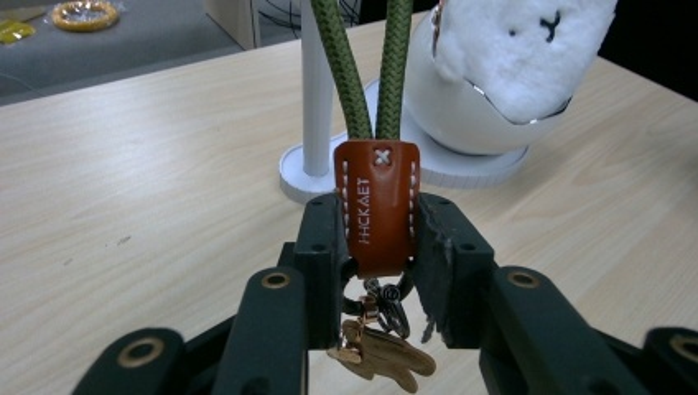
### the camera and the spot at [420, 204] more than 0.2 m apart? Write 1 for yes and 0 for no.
0

